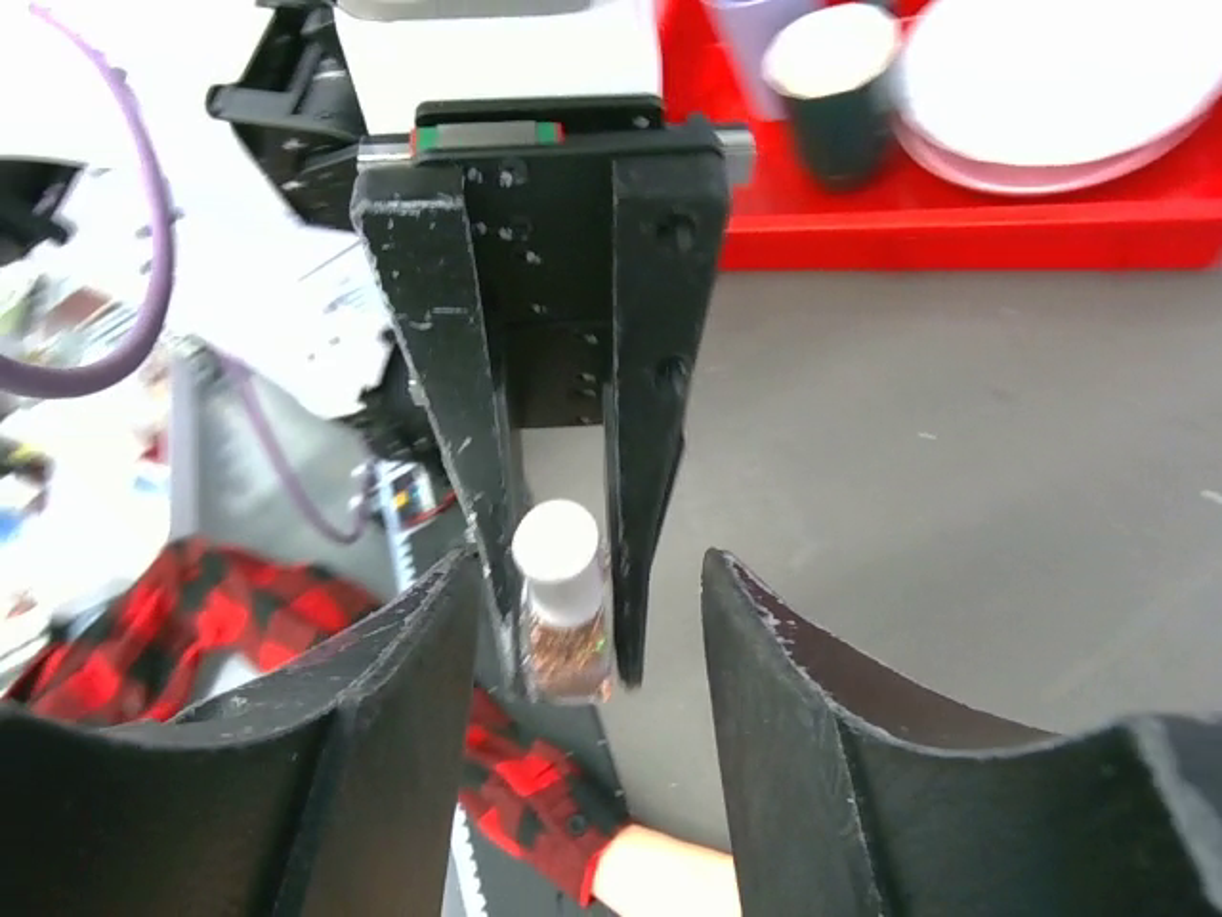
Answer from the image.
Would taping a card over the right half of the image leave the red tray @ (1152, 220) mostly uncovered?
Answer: no
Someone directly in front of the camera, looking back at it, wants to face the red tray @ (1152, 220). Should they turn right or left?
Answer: left
